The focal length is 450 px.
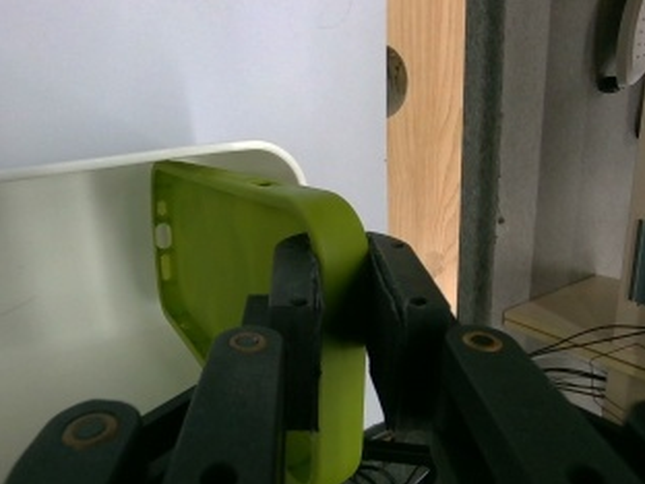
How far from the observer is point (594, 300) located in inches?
60.93

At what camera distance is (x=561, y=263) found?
164.8 cm

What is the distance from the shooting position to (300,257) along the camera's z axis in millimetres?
92

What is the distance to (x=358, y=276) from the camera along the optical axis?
0.095 meters

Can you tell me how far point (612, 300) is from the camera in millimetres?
1536

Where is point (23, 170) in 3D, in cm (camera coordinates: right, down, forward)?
(-8.0, -1.9, 11.5)

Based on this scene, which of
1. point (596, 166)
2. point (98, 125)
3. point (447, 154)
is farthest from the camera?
point (596, 166)

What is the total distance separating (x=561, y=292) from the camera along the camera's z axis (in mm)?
1632

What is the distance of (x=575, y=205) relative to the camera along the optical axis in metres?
1.630

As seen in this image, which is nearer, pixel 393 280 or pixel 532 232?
pixel 393 280

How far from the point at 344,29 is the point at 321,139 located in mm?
66

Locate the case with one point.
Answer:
(222, 240)

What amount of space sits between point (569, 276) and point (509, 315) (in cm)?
37.7

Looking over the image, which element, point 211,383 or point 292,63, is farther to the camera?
point 292,63

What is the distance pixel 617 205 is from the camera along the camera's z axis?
5.882ft

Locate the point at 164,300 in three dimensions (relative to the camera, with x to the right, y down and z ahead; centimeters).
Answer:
(-8.2, 3.1, 22.9)

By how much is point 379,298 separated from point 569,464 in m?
0.044

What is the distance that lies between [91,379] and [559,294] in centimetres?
169.3
